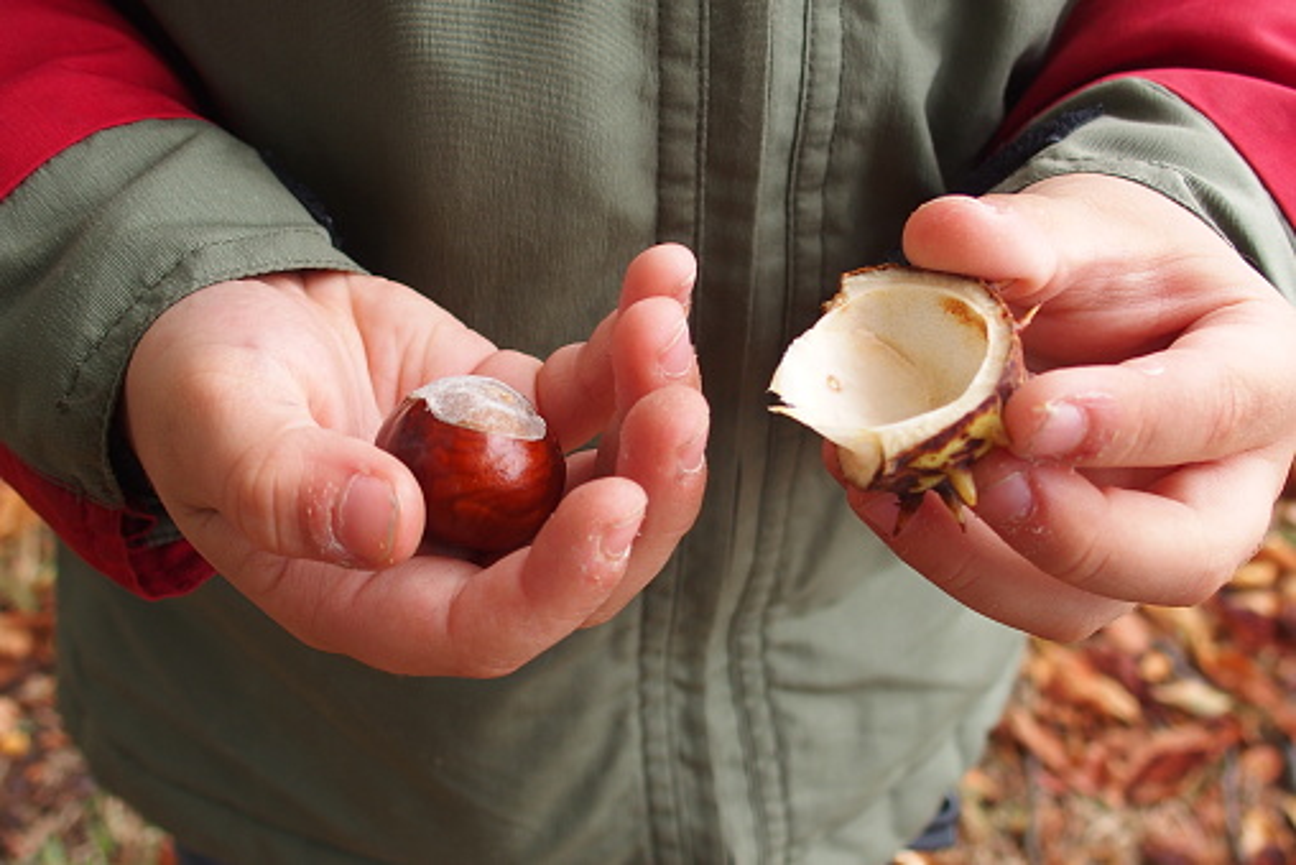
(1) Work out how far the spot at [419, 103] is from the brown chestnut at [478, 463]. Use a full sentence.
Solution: The distance of the spot at [419, 103] from the brown chestnut at [478, 463] is about 5.9 cm.
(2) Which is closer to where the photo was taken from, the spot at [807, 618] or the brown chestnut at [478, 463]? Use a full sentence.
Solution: Comparing how far the spot at [807, 618] and the brown chestnut at [478, 463] are from the camera, the nearer is the brown chestnut at [478, 463].
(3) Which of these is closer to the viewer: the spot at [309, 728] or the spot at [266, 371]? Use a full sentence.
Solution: Between the spot at [309, 728] and the spot at [266, 371], the one that comes first in depth is the spot at [266, 371].
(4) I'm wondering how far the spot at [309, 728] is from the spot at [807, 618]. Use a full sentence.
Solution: In the real scene, the spot at [807, 618] and the spot at [309, 728] are separated by 9.7 cm, point to point.
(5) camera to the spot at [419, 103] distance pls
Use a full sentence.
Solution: The range from the camera to the spot at [419, 103] is 29.4 cm.
